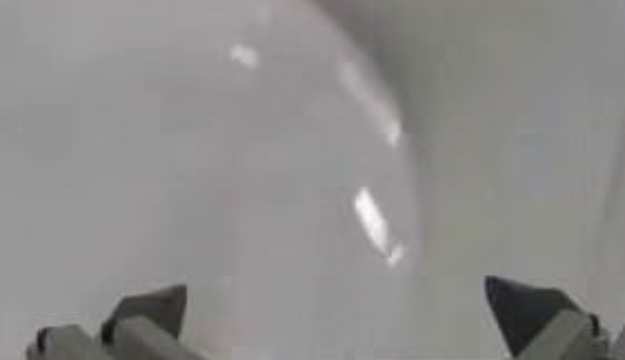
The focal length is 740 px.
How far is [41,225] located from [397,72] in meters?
0.233

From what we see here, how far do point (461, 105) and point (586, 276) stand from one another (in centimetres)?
16.7

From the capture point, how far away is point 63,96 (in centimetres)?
38.7

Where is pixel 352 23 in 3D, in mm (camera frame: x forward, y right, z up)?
(453, 25, 98)

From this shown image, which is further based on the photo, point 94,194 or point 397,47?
point 397,47

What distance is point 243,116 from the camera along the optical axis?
427 millimetres

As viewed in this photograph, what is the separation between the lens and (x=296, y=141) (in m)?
0.439

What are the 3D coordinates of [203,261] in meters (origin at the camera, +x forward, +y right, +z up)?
(0.429, -0.063, -0.046)

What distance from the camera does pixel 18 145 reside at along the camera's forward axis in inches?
15.00

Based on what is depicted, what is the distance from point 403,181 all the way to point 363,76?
7.1cm

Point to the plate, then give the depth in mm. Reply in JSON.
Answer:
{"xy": [127, 198], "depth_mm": 408}

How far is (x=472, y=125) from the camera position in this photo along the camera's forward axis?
1.620 ft

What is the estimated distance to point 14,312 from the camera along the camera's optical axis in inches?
15.39

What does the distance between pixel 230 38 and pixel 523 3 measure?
21.6 centimetres

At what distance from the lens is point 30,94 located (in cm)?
37.9

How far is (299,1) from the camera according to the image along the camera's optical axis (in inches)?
16.33

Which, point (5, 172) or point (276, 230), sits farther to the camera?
point (276, 230)

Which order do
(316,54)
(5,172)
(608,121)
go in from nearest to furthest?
(5,172)
(316,54)
(608,121)
